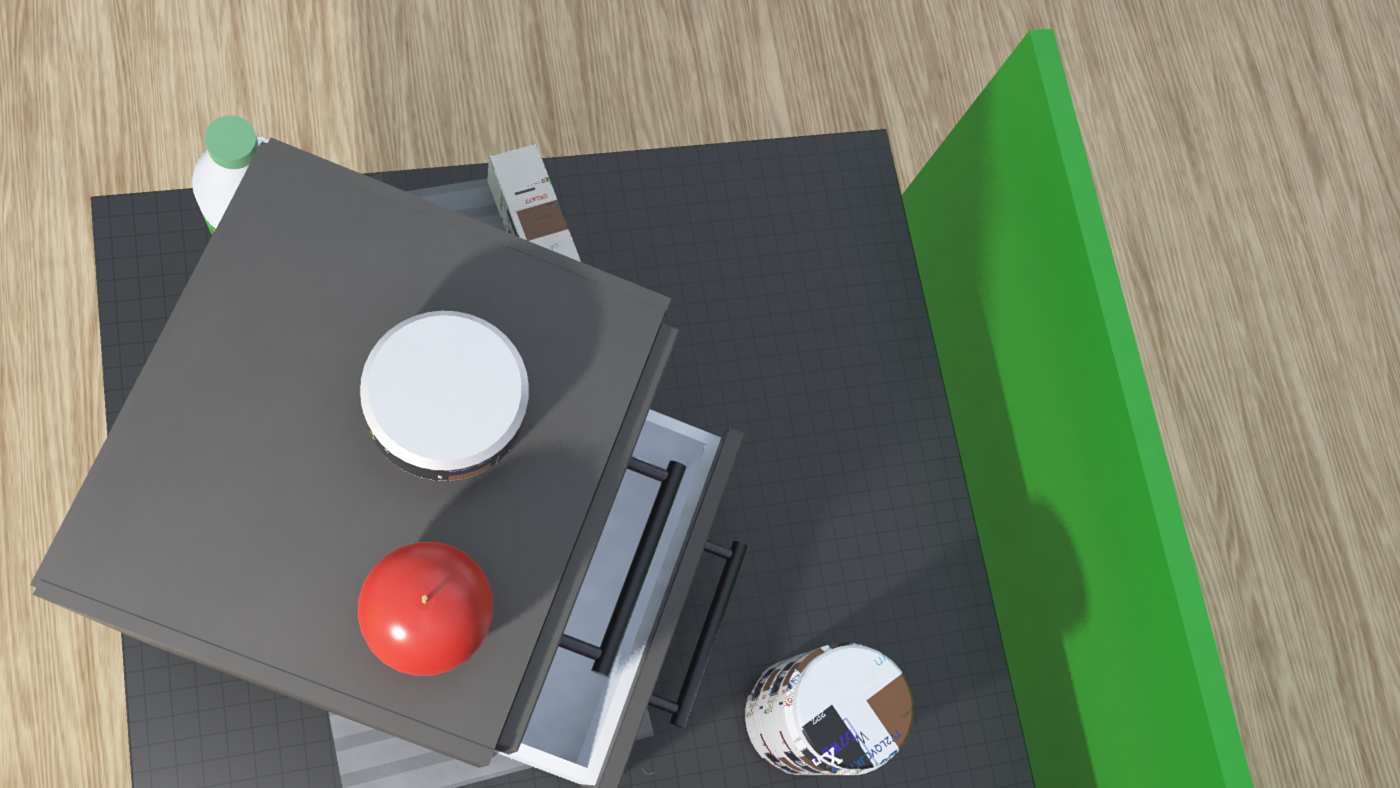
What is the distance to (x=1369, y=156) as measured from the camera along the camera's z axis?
1.958 m

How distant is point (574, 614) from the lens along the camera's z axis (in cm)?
96.9

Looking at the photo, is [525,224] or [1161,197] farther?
[1161,197]

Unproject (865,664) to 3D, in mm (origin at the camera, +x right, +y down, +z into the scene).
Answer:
(106, 173, 857)

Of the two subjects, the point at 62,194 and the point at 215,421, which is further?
the point at 62,194

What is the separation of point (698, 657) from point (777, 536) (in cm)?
14.6

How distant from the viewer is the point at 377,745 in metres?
0.932

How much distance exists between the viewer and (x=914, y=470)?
105.6 centimetres

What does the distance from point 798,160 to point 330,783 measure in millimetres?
601

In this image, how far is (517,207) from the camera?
3.309ft

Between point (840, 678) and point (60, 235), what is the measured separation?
1.187m

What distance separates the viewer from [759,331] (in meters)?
1.065

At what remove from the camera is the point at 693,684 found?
2.966 ft

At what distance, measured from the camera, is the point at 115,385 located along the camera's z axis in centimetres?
96.7

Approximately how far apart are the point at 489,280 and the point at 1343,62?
1.706 meters

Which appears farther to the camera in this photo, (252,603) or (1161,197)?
(1161,197)

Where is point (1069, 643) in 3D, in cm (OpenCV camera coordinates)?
(30.0, 20.3, 109.0)
